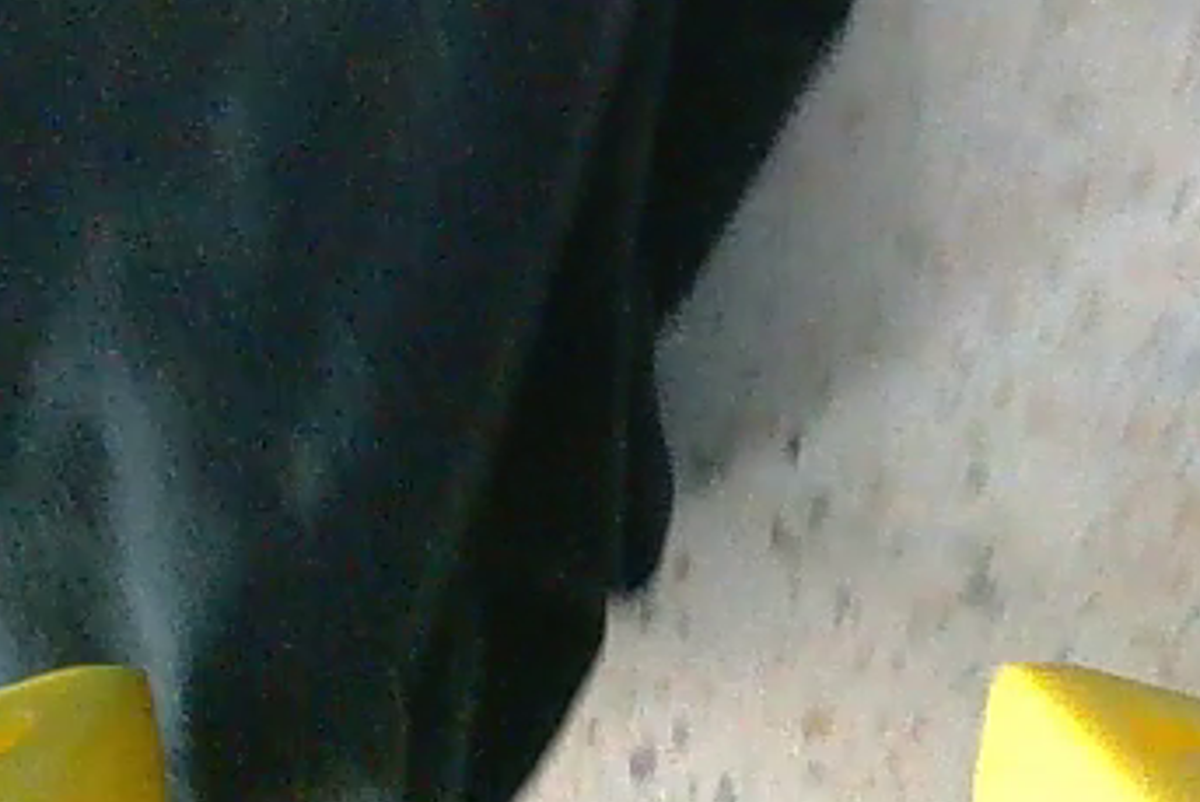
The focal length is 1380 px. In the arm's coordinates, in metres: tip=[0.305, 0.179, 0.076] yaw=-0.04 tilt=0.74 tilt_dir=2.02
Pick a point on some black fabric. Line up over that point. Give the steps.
Black fabric: pixel (89, 162)
Going straight down, the gripper lands at: (792, 634)
Error right in the picture ≈ -0.048 m
Error up in the picture ≈ 0.045 m
Picture right, in the arm's axes = (cos(yaw), sin(yaw)) = (cos(-0.04), sin(-0.04)) = (0.999, -0.040)
Picture up, in the arm's axes = (-sin(yaw), cos(yaw)) = (0.040, 0.999)
Move = error right × picture right + error up × picture up = -0.048 × (0.999, -0.040) + 0.045 × (0.040, 0.999) = (-0.046, 0.047) m
Goal = tip + move = (0.305, 0.179) + (-0.046, 0.047) = (0.259, 0.226) m
Length of the move = √((-0.046)² + 0.047²) = 0.066 m
Lined up before moving (within 0.02 m)? 0.066 ≥ 0.02, so no
